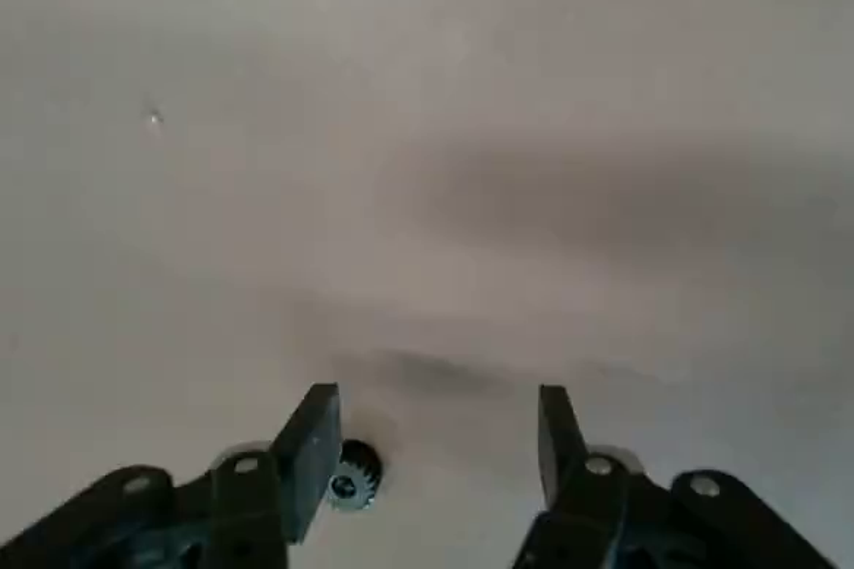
### Should the end effector go left or right so it's aligned with the little toothed wheel at <353, 479>?
Left.

### Ignoring left-right and up-down, how far ahead of the fingers along the gripper's axis is the little toothed wheel at <353, 479>?
About 0.031 m.

### In the wrist-mounted camera's frame, is an up or a down shift needed to point at the little toothed wheel at <353, 479>?
Down.

